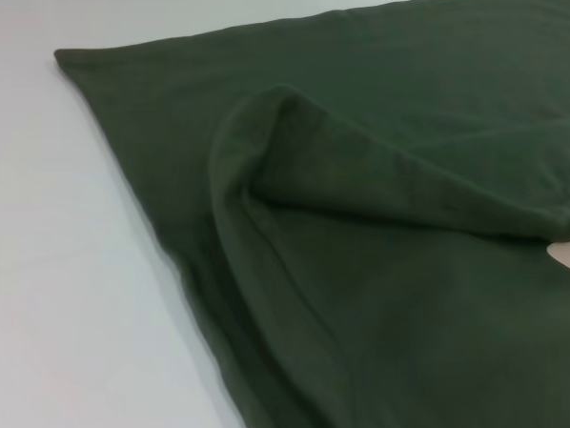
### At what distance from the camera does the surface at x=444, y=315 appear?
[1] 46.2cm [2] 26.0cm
2

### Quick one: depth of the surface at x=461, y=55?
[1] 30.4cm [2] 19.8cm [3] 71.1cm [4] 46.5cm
4

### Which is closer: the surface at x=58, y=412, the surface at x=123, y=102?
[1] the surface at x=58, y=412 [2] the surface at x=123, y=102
1

